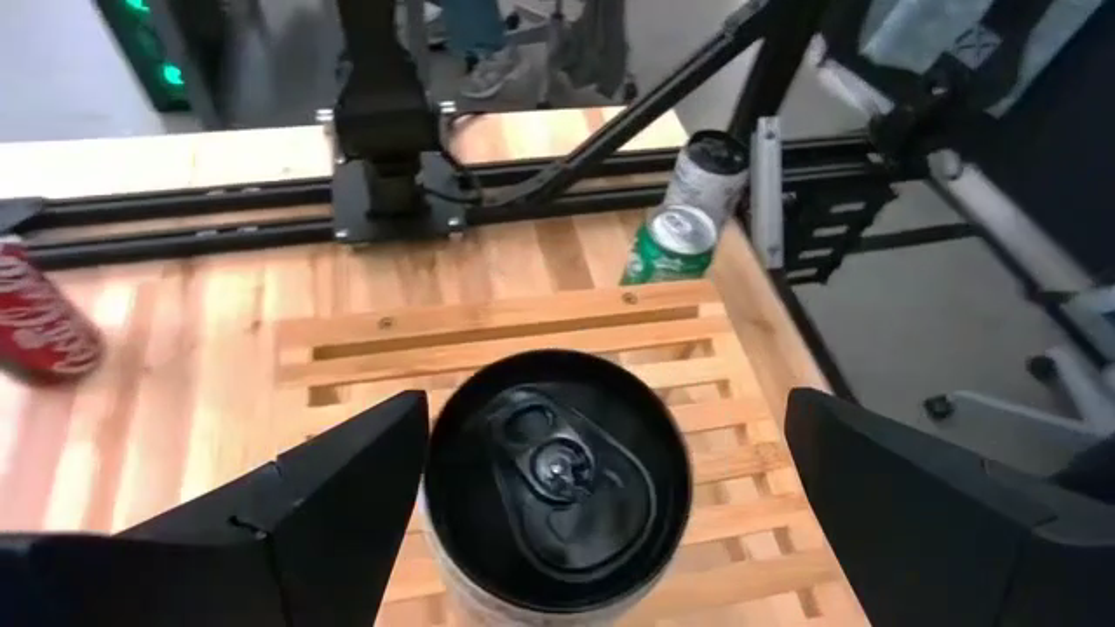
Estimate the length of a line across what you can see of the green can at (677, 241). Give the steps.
Physical size ≈ 6.3 cm
Opposite edges: (635, 246), (716, 238)
Apparent size = sqrt((716 - 635)^2 + (246 - 238)^2) = 81 px
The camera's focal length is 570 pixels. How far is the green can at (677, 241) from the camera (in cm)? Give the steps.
Depth = focal length * physical size / apparent size = 570 * 6.3 / 81 = 44.3 cm
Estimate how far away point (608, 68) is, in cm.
212.3
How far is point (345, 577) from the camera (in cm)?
7.5
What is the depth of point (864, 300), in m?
1.713
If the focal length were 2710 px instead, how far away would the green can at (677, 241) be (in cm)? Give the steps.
Depth = focal length * physical size / apparent size = 2710 * 6.3 / 81 = 210.8 cm
